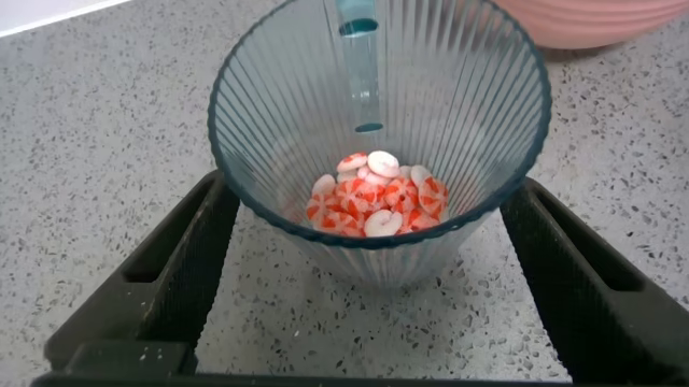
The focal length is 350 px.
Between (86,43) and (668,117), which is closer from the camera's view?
(668,117)

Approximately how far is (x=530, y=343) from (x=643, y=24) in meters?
0.160

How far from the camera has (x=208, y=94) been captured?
0.243 metres

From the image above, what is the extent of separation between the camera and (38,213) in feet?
0.720

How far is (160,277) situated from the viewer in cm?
7.6

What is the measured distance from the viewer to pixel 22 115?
0.260 meters

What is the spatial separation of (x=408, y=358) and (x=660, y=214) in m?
0.140

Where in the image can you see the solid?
(377, 199)

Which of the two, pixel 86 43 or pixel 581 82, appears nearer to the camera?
pixel 581 82

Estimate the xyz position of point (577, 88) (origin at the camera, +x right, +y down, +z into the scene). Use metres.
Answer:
(0.140, -0.061, 0.202)

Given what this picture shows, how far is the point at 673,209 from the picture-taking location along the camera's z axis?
16.6 cm

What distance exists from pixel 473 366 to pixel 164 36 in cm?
30.9

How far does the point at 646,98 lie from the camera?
19.3 centimetres

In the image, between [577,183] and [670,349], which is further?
[577,183]

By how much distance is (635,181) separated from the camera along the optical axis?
0.572 ft

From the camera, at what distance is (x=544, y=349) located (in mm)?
150

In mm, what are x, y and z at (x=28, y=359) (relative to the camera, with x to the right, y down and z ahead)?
(-161, 87, 180)

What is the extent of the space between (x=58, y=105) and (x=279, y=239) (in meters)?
0.212
